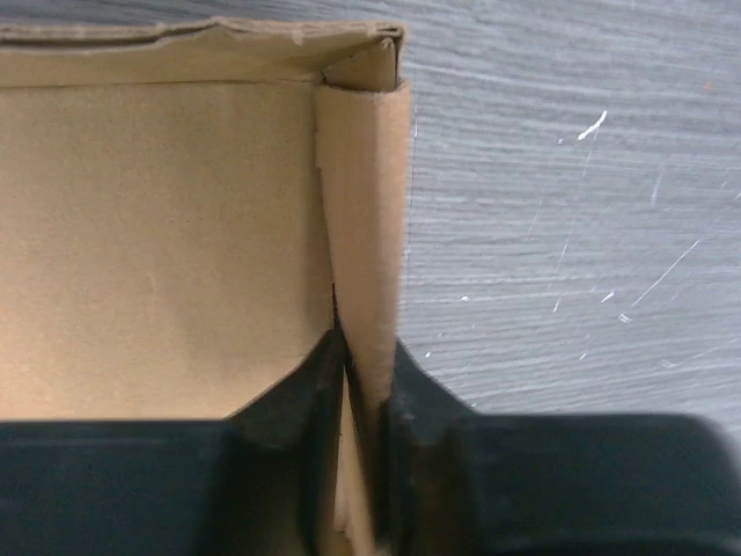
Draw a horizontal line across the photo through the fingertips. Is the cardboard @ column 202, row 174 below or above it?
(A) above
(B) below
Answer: A
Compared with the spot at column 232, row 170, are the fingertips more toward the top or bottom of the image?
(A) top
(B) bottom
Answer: B
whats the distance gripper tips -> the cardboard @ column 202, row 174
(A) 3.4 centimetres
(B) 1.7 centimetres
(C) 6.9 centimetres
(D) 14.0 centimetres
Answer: C
